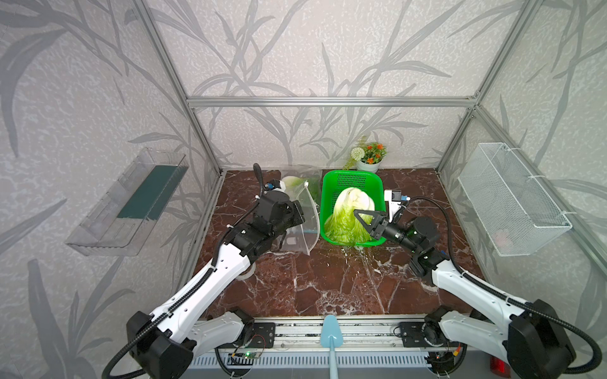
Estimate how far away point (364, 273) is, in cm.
88.2
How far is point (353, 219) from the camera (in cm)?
69.6
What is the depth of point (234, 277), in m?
0.490
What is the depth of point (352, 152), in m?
1.100
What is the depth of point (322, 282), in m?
0.865
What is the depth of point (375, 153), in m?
1.084
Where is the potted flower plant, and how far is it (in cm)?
(368, 158), 110.2 cm
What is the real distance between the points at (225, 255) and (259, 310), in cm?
42.7
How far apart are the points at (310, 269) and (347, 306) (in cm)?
18.7
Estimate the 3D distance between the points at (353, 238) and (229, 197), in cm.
69.4
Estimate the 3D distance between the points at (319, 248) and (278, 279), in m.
0.199
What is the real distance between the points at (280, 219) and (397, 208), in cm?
33.5
